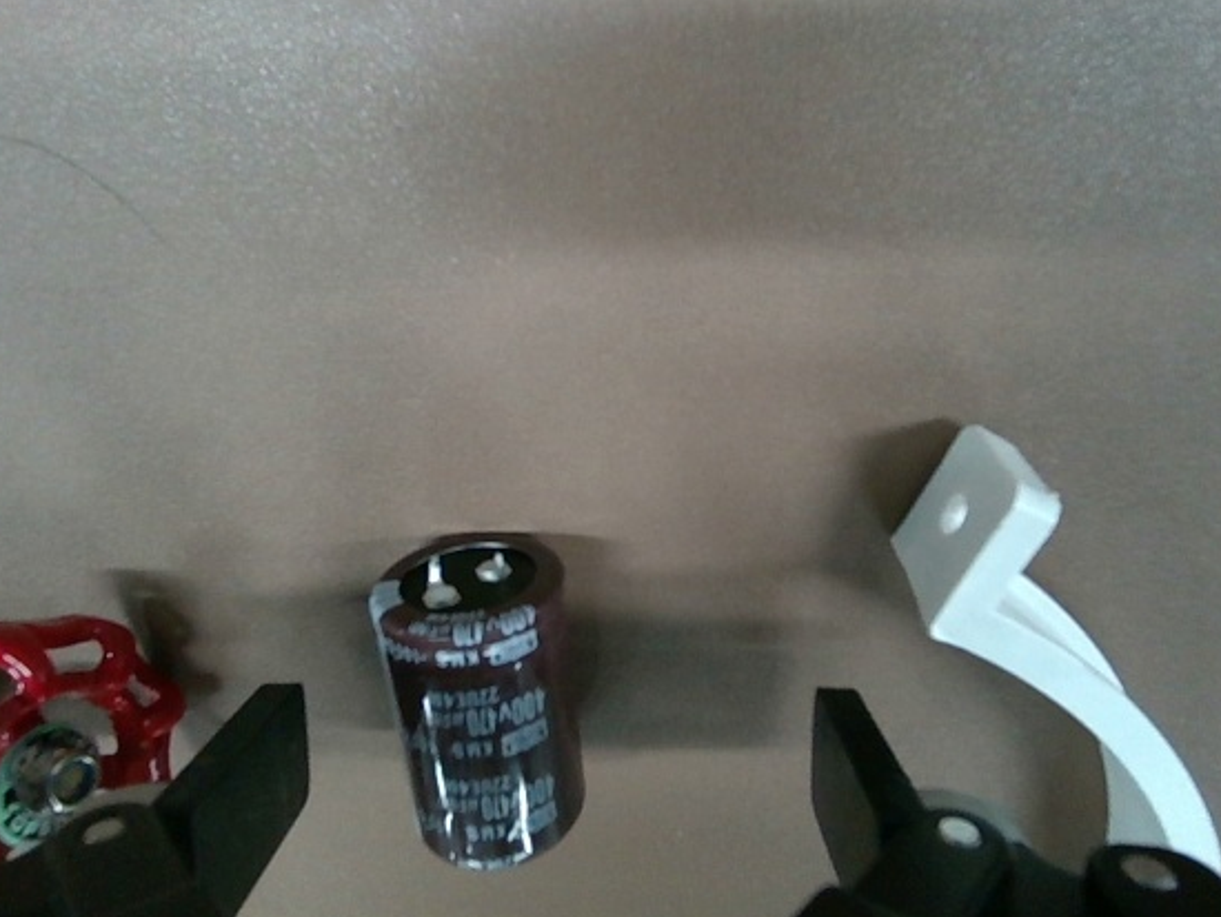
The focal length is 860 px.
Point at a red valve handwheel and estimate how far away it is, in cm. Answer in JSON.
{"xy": [36, 720], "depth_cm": 13.1}
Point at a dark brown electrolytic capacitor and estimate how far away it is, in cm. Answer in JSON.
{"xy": [478, 700], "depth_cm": 12.6}
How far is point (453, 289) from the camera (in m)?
0.135
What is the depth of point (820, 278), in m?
0.131
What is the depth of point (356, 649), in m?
0.159
